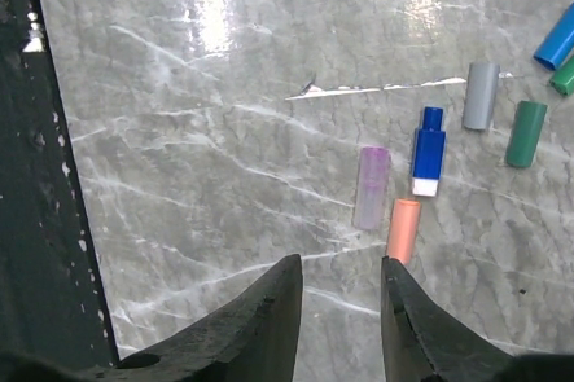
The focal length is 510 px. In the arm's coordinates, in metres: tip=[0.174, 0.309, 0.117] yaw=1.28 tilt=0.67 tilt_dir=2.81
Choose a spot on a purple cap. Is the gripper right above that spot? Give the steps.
Purple cap: pixel (375, 162)
Spot straight below the gripper: (342, 198)
Error right in the image ~ 0.015 m
Error up in the image ~ 0.018 m
Image right, in the arm's axes = (cos(yaw), sin(yaw)) = (cos(1.28), sin(1.28)) = (0.287, 0.958)
Image up, in the arm's axes = (-sin(yaw), cos(yaw)) = (-0.958, 0.287)
Move = error right * image right + error up * image up = 0.015 * (0.287, 0.958) + 0.018 * (-0.958, 0.287) = (-0.013, 0.020) m
New position = tip + move = (0.174, 0.309) + (-0.013, 0.020) = (0.161, 0.329) m
Distance to move = sqrt((-0.013)**2 + 0.020**2) = 0.024 m
Lined up (within 0.02 m)? 0.024 >= 0.02, so no
